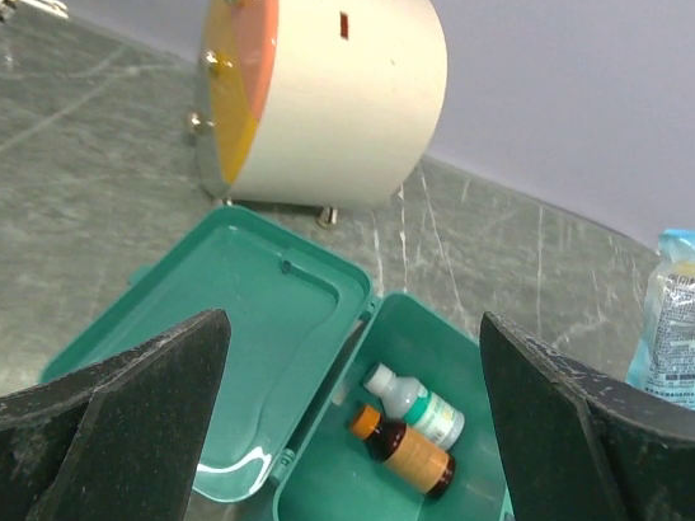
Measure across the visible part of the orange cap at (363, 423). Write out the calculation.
Real size ≈ 2.7 cm
Edges: (357, 434), (374, 409)
Apparent size = √((374 − 357)² + (434 − 409)²) = 30 px
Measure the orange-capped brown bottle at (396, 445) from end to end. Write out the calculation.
Real size ≈ 10.2 cm
Edges: (356, 417), (450, 483)
Apparent size = √((450 − 356)² + (483 − 417)²) = 115 px
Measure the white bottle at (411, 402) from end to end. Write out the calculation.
Real size ≈ 10.3 cm
Edges: (368, 376), (460, 432)
Apparent size = √((460 − 368)² + (432 − 376)²) = 108 px
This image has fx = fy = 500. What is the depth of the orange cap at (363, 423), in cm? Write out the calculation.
Distance from the camera = focal length × real size / apparent size = 500 × 2.7 / 30 = 45.0 cm
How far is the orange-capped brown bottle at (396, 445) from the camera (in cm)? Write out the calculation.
Distance from the camera = focal length × real size / apparent size = 500 × 10.2 / 115 = 44.3 cm
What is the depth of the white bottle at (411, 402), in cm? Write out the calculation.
Distance from the camera = focal length × real size / apparent size = 500 × 10.3 / 108 = 47.7 cm
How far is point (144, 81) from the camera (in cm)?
58.7
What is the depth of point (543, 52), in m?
0.644
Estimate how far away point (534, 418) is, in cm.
10.0
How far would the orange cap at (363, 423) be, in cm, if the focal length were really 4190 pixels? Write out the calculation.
Distance from the camera = focal length × real size / apparent size = 4190 × 2.7 / 30 = 377.1 cm
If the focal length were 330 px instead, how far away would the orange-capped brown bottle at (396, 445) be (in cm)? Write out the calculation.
Distance from the camera = focal length × real size / apparent size = 330 × 10.2 / 115 = 29.3 cm
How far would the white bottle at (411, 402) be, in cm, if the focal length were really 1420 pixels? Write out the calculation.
Distance from the camera = focal length × real size / apparent size = 1420 × 10.3 / 108 = 135.4 cm
